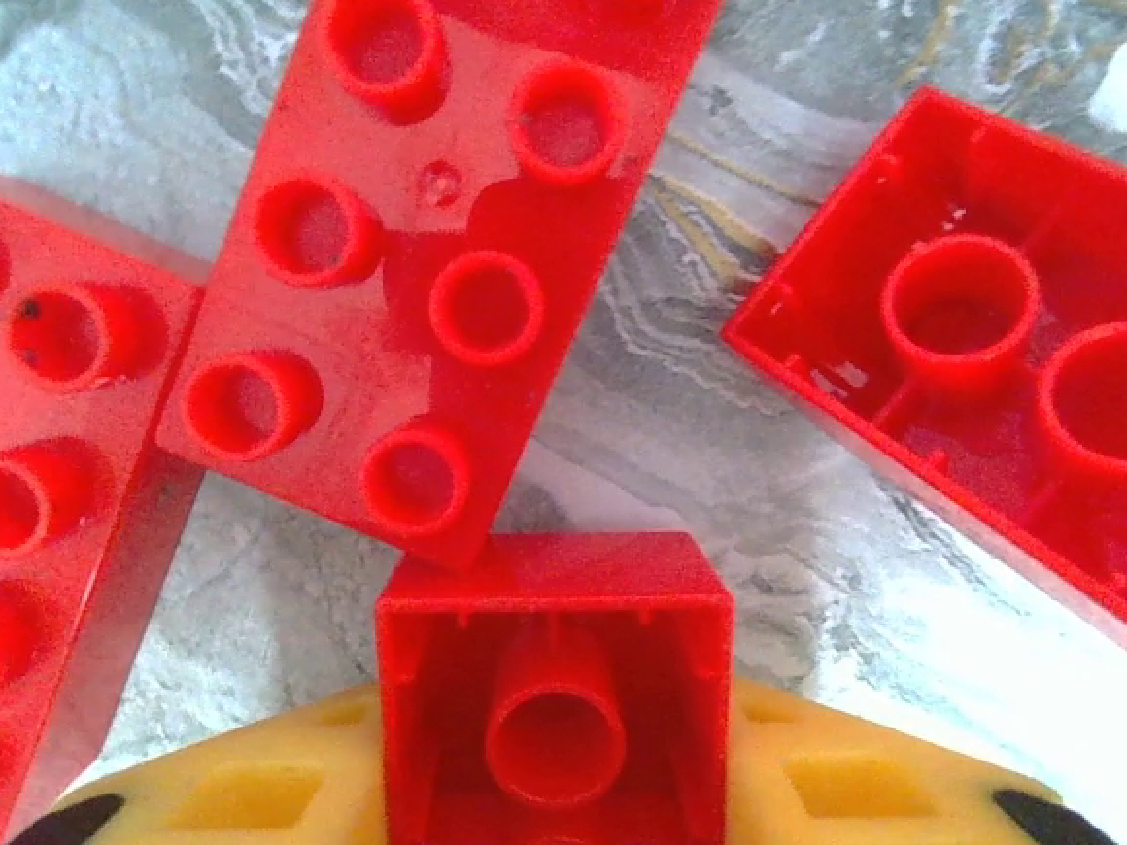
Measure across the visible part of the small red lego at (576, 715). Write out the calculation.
Actual span: about 3.0 cm
Edges: (383, 715), (725, 715)
Apparent span = 725 - 383 = 342 px
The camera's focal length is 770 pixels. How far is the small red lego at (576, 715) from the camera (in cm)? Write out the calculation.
Distance from the camera = focal length * actual span / apparent span = 770 * 3.0 / 342 = 6.8 cm
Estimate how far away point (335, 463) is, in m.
0.07
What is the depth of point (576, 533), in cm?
8.8
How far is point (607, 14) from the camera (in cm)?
6.4
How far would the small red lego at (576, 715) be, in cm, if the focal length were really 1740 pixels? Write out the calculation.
Distance from the camera = focal length * actual span / apparent span = 1740 * 3.0 / 342 = 15.3 cm
